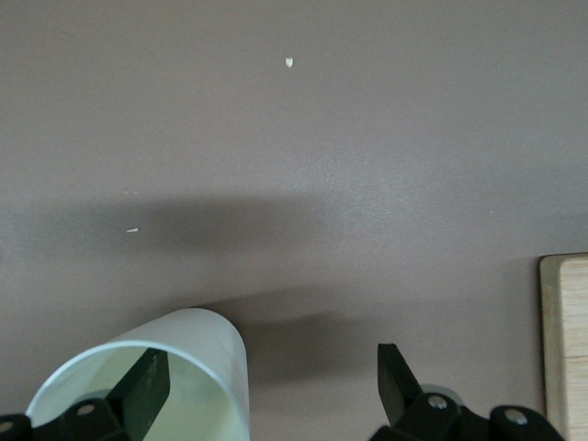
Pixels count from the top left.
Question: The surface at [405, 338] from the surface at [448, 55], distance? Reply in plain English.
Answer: In the real scene, the surface at [405, 338] and the surface at [448, 55] are separated by 0.161 metres, point to point.

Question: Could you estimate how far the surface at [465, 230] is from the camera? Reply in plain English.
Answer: From where the picture was taken, the surface at [465, 230] is about 0.200 metres away.

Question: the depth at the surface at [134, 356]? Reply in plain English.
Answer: The distance between the lens and the surface at [134, 356] is 0.177 metres.

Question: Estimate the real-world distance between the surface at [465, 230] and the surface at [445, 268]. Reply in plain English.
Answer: Taking depth into account, the surface at [465, 230] and the surface at [445, 268] are 0.025 metres apart.

